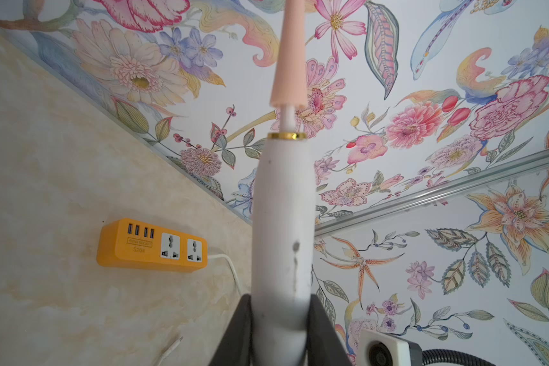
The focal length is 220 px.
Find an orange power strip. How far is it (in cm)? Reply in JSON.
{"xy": [137, 244], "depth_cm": 27.3}
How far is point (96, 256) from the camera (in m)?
0.26
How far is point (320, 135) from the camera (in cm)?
46.1
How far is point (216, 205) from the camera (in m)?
0.52
